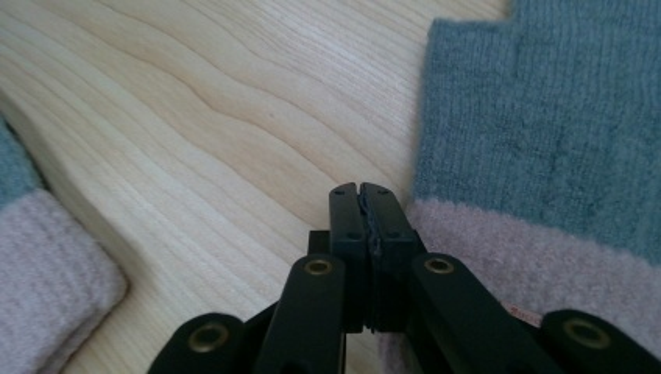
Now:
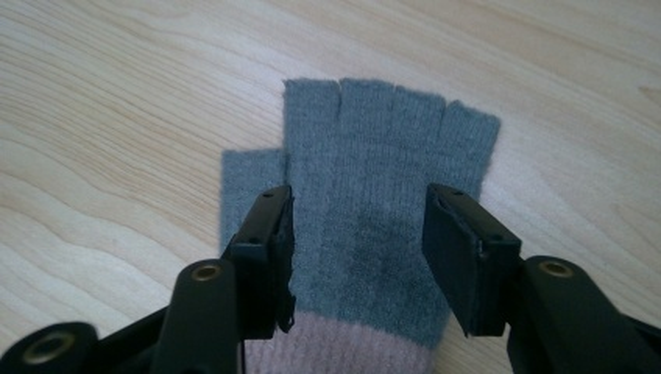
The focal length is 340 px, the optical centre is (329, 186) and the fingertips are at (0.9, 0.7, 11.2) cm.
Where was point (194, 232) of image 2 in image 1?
[372, 120]
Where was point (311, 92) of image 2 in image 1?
out of view
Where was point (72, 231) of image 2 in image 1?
[220, 97]
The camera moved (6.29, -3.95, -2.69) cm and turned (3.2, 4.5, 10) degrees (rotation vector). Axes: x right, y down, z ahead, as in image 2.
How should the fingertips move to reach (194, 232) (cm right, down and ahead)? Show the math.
In image 1: (372, 120)
Lens distortion: small
Corrected for the turn = (372, 120) rotated by (-3.2, -4.5, -10) degrees = (335, 136)
Shift in x = 335 - 194 = 141 px
Pixels from centre = 335 - 329 = 6 px
Depth = (focal length * move right - pixels from centre * move ahead) / shift = (340 * 6.29 - 6 * (-2.69)) / 141 = (2138.6 - (-16.14)) / 141 = 2154.74 / 141 = 15.3 cm
Right of the camera = (x - centre x) * depth / focal length = (194 - 329) * 15.3 / 340 = -6.1 cm
Down from the camera = (y - centre y) * depth / focal length = (232 - 186) * 15.3 / 340 = 2.1 cm
From the fingertips = (right, down, depth) - fingertips = (-6.1, 2.1, 15.3) - (0.9, 0.7, 11.2) = (-7.0, 1.4, 4.1) cm
Between the fingers? no
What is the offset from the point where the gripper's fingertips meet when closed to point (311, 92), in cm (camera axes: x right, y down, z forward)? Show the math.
In image 1: out of view, so can't triangulate
Depth by eye ~ 16.1 cm
Right of the camera = (x - centre x) * depth / focal length = (311 - 329) * 16.1 / 340 = -0.9 cm
Down from the camera = (y - centre y) * depth / focal length = (92 - 186) * 16.1 / 340 = -4.5 cm
From the fingertips = (right, down, depth) - fingertips = (-0.9, -4.5, 16.1) - (0.9, 0.7, 11.2) = (-1.8, -5.2, 4.9) cm
Between the fingers? no
